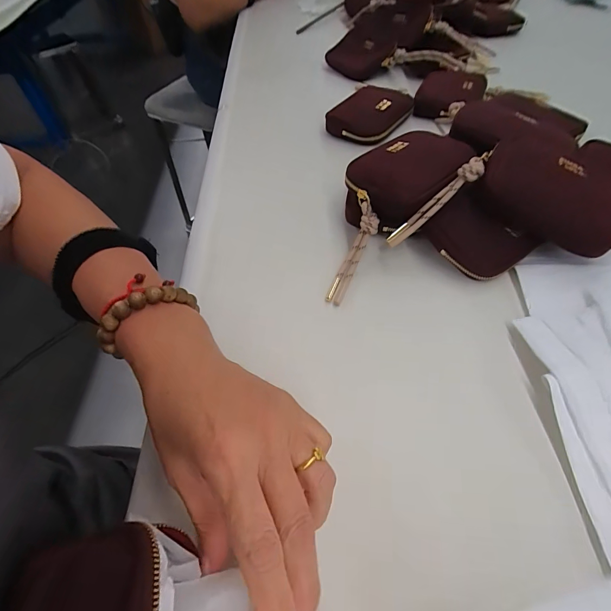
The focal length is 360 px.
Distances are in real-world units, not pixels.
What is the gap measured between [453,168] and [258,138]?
617 millimetres

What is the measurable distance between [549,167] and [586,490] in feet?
0.81

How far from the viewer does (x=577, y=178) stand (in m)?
0.30

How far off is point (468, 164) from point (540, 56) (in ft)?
2.14

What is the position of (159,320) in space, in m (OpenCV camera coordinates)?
(-0.090, 0.009, 0.221)

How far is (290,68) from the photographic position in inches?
28.68

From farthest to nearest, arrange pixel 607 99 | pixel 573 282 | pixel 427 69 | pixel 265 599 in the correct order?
1. pixel 607 99
2. pixel 427 69
3. pixel 573 282
4. pixel 265 599

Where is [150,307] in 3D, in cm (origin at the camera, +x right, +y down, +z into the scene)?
(-9.6, 0.2, 22.2)

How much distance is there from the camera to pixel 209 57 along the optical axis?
0.92 m

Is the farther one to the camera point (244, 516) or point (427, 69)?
point (427, 69)

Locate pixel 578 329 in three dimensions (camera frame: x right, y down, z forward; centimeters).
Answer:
(19.2, 1.7, 25.3)

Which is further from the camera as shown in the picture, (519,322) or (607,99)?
(607,99)

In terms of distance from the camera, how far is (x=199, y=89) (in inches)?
40.37

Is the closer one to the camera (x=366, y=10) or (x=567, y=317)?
(x=567, y=317)

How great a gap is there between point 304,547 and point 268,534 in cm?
2.3

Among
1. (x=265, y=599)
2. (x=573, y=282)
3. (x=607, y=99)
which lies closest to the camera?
(x=265, y=599)

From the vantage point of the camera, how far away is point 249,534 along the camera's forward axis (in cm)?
14.6

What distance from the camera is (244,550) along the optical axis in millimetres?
144

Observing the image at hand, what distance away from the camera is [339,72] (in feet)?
1.92

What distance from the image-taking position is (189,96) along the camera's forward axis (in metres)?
1.13

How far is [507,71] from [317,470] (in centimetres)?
87.7

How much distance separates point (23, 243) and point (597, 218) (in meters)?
0.43

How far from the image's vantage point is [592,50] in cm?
72.3
